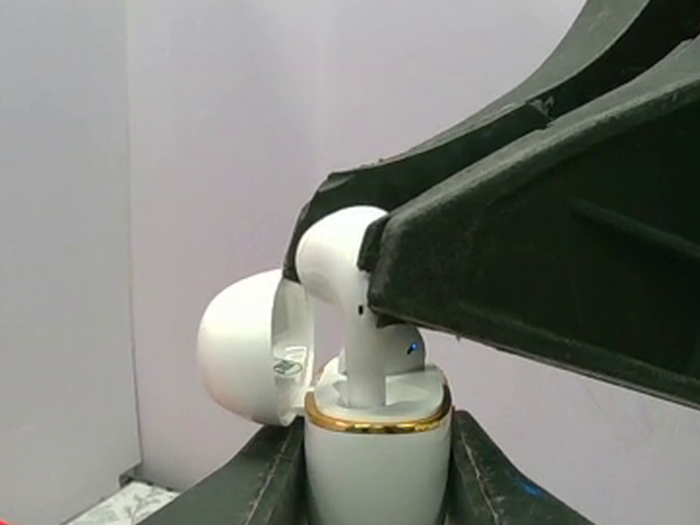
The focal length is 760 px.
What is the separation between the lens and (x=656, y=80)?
12.5cm

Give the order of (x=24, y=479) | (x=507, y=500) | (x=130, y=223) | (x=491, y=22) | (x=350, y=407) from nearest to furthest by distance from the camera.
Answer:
(x=507, y=500), (x=350, y=407), (x=491, y=22), (x=24, y=479), (x=130, y=223)

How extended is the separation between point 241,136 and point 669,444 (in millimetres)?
525

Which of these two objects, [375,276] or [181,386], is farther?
[181,386]

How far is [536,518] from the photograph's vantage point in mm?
86

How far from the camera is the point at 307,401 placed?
4.65 inches

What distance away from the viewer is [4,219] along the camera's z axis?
2.429 feet

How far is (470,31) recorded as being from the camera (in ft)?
2.282

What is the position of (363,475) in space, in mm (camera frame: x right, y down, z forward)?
(2, 31, 110)

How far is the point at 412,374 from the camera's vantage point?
121 mm

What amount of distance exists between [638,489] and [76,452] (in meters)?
0.608

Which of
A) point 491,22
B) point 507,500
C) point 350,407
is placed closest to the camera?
point 507,500

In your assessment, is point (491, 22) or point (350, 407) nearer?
point (350, 407)

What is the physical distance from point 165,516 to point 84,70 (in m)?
0.790

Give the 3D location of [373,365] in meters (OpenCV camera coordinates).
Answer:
(0.004, 0.016, 0.114)

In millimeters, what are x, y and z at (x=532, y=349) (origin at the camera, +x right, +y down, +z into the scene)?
(27, 13, 112)

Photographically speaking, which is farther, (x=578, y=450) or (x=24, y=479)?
(x=24, y=479)

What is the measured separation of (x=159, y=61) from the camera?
83.8 centimetres

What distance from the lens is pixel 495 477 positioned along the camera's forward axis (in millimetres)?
101

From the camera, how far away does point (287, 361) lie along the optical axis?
116mm

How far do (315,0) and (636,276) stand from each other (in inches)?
26.84

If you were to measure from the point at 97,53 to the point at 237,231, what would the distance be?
0.230 m

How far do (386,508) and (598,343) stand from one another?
43 mm
